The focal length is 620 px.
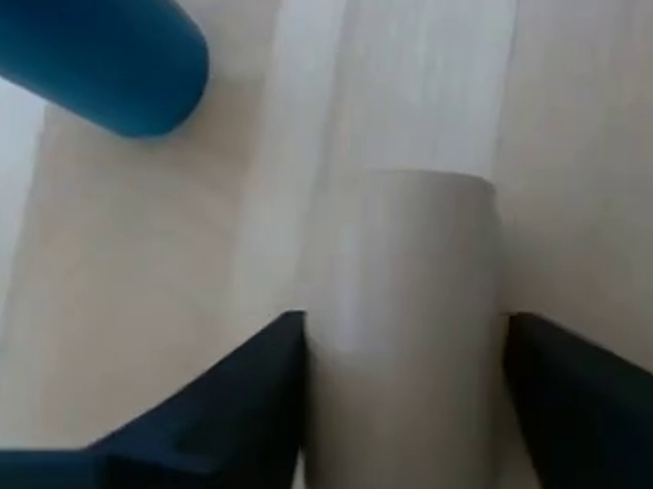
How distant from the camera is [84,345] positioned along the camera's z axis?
0.120m

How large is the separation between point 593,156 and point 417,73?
0.112 feet

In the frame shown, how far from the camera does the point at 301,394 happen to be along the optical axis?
97mm

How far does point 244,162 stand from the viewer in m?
0.117

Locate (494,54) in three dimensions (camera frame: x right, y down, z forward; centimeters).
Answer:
(3.0, -3.4, 11.0)

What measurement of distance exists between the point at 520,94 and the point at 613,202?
0.025m

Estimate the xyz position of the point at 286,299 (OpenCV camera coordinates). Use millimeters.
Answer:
(-7, 10, 113)

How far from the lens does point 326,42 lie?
0.116m

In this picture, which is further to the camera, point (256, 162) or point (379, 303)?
point (256, 162)

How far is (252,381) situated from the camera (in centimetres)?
7.7

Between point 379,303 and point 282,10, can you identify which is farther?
point 282,10

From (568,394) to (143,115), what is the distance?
84 millimetres

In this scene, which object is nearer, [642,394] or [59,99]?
[642,394]

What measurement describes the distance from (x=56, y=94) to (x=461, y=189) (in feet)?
0.216

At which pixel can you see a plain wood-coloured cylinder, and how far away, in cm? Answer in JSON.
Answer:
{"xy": [406, 337], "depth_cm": 8.8}

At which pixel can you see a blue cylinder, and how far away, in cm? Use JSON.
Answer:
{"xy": [10, 4], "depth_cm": 7.6}

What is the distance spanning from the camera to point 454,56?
0.111 meters

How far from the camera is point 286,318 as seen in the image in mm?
101

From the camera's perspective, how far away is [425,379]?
89 millimetres
